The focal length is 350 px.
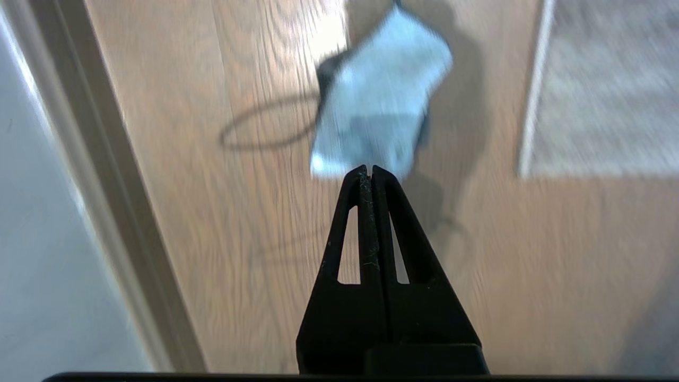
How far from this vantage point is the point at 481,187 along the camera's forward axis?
0.361m

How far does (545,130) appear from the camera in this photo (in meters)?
0.323

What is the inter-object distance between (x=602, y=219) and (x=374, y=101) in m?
0.300

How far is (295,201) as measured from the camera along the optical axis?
383 mm

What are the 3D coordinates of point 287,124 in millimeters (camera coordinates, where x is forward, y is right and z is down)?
(343, -51, -72)

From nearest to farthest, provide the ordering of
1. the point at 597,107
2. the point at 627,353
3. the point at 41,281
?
the point at 41,281 → the point at 597,107 → the point at 627,353

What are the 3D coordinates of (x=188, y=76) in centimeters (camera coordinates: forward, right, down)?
(32.7, -14.2, -11.4)

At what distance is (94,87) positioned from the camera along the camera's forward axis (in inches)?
12.36

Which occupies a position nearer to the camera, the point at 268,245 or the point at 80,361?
the point at 80,361

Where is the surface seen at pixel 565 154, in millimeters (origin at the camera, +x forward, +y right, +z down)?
(332, 218, -42)

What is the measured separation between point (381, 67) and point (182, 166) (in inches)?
9.42

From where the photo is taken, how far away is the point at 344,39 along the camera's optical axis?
0.304 m

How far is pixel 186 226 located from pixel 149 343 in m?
0.142

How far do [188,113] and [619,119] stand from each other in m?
0.405

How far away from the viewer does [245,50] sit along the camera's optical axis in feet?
1.029

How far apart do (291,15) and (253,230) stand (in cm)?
23.0

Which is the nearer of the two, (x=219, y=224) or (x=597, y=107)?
(x=597, y=107)

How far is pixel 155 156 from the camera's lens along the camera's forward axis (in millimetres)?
366

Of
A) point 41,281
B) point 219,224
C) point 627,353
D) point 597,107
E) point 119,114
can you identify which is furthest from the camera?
point 627,353

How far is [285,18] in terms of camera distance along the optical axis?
29.9cm

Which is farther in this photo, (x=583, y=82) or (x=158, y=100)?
(x=158, y=100)

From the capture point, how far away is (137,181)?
37.1 centimetres

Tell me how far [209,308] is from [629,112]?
511 mm
